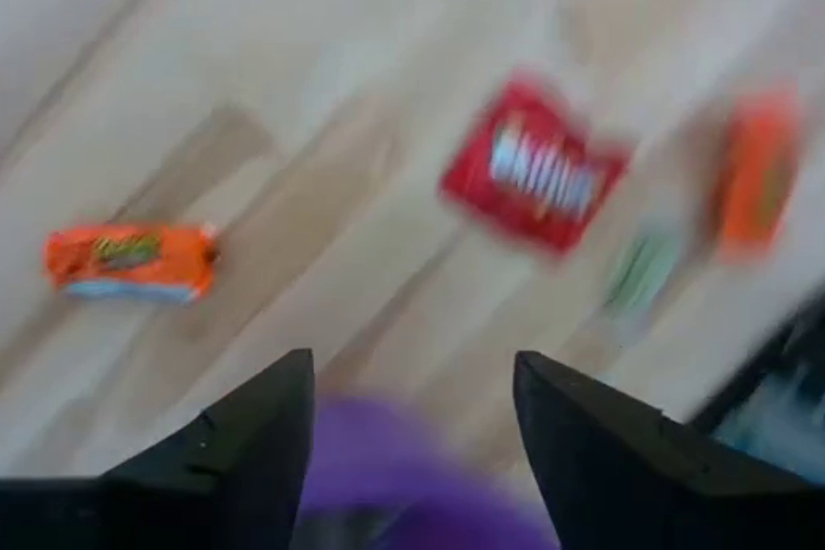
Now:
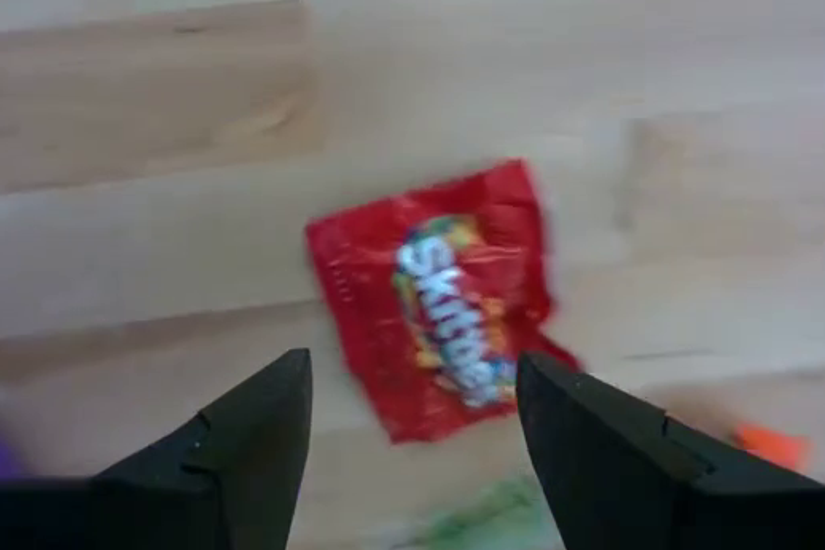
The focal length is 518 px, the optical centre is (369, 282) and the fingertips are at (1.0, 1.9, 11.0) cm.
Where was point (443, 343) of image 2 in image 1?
[544, 190]
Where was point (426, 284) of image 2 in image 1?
[516, 166]
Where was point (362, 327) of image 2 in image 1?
[498, 219]
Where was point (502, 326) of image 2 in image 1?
[563, 153]
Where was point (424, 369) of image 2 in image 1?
[541, 219]
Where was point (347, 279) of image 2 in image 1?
[476, 196]
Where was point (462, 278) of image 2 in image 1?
[530, 148]
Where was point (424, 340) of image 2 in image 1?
[534, 199]
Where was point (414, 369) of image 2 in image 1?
[537, 222]
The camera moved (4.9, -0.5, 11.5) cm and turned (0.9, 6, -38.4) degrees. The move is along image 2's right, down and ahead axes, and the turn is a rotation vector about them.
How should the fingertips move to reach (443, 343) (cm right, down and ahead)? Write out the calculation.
Same point in image 1: (544, 190)
Lens distortion: small
Without the rotation = (544, 190) rotated by (-0.9, -6, 38.4) degrees = (505, 308)
Disparity in x = 505 - 443 = 62 px
Pixels from centre = 505 - 369 = 136 px
Depth = (focal length * move right - pixels from centre * move ahead) / disparity = (518 * 4.9 - 136 * 11.5) / 62 = (2538.2 - 1564) / 62 = 974.2 / 62 = 15.7 cm
Right of the camera = (x - centre x) * depth / focal length = (443 - 369) * 15.7 / 518 = 2.2 cm
Down from the camera = (y - centre y) * depth / focal length = (343 - 282) * 15.7 / 518 = 1.8 cm
From the fingertips = (right, down, depth) - fingertips = (2.2, 1.8, 15.7) - (1.0, 1.9, 11.0) = (1.2, -0.1, 4.7) cm
Between the fingers? no
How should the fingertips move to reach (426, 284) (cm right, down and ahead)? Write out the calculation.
Same point in image 1: (516, 166)
Lens distortion: small
Without the rotation = (516, 166) rotated by (-0.9, -6, 38.4) degrees = (498, 273)
Disparity in x = 498 - 426 = 72 px
Pixels from centre = 498 - 369 = 129 px
Depth = (focal length * move right - pixels from centre * move ahead) / disparity = (518 * 4.9 - 129 * 11.5) / 72 = (2538.2 - 1483.5) / 72 = 1054.7 / 72 = 14.6 cm
Right of the camera = (x - centre x) * depth / focal length = (426 - 369) * 14.6 / 518 = 1.6 cm
Down from the camera = (y - centre y) * depth / focal length = (284 - 282) * 14.6 / 518 = 0.1 cm
From the fingertips = (right, down, depth) - fingertips = (1.6, 0.1, 14.6) - (1.0, 1.9, 11.0) = (0.6, -1.8, 3.6) cm
Between the fingers? no
